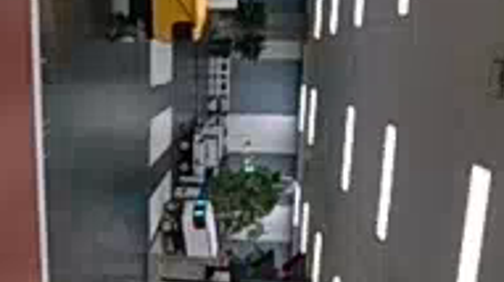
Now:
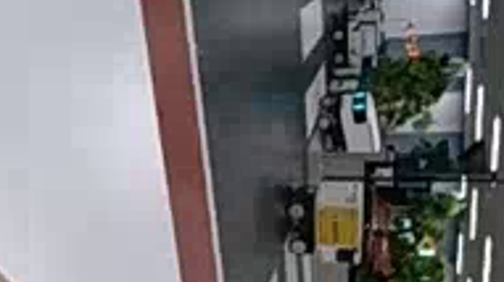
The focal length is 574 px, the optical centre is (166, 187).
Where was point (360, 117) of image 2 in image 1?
[199, 223]
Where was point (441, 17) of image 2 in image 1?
[276, 138]
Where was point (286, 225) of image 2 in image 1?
out of view
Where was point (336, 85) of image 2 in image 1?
[180, 192]
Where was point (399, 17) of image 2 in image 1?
[240, 133]
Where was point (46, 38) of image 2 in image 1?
out of view
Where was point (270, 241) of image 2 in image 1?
out of view
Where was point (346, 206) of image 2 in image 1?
out of view
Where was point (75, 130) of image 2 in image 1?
out of view
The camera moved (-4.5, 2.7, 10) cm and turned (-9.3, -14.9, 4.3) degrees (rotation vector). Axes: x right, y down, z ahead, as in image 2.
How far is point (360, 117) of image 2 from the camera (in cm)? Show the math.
Same point in image 1: (199, 223)
Lens distortion: small
With the camera's turn undone = (199, 223) rotated by (9.3, 14.9, -4.3) degrees = (354, 120)
Parallax in x = 354 - 360 = -6 px, too small to triangulate
Estimated depth ~ 718.7 cm
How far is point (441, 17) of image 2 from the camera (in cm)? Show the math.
Same point in image 1: (276, 138)
Lens distortion: small
With the camera's turn undone = (276, 138) rotated by (9.3, 14.9, -4.3) degrees = (441, 17)
Parallax in x = 441 - 441 = 0 px, too small to triangulate
Estimated depth ~ 1364.5 cm
